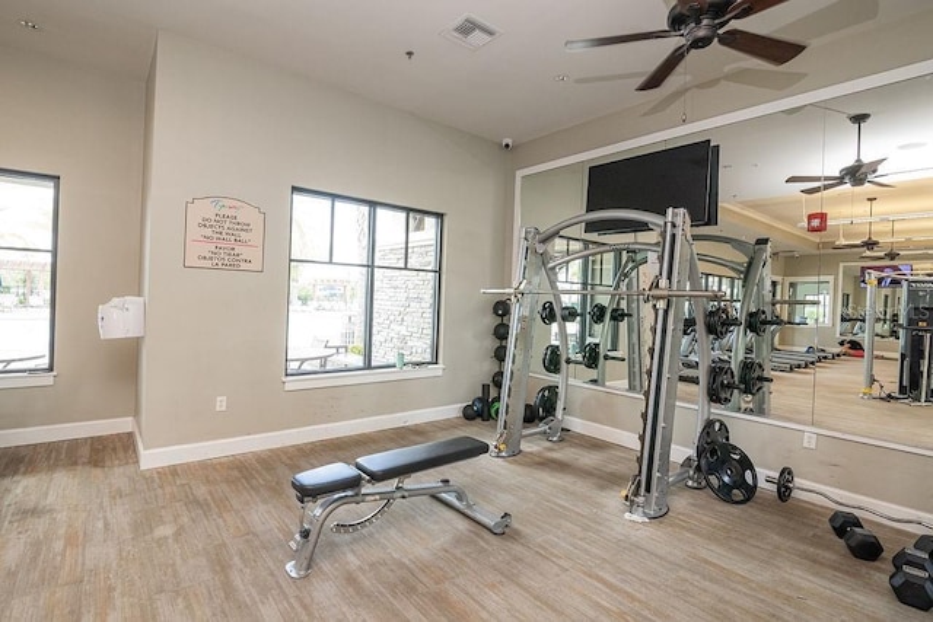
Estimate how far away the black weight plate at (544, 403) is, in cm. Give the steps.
Edges: (546, 385), (541, 421)
True size ~ 38.1 cm
Size in pixels = sqrt((546 - 541)**2 + (421 - 385)**2) = 36 px
Focal length ~ 470 px
Distance = focal length * true size / size in pixels = 470 * 38.1 / 36 = 497.4 cm
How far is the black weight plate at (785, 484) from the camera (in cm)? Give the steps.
Edges: (785, 466), (783, 502)
True size ~ 26.3 cm
Size in pixels = sqrt((785 - 783)**2 + (502 - 466)**2) = 36 px
Distance = focal length * true size / size in pixels = 470 * 26.3 / 36 = 343.4 cm
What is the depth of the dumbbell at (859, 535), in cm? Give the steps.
Edges: (833, 512), (877, 559)
True size ~ 36.7 cm
Size in pixels = sqrt((877 - 833)**2 + (559 - 512)**2) = 64 px
Distance = focal length * true size / size in pixels = 470 * 36.7 / 64 = 269.5 cm
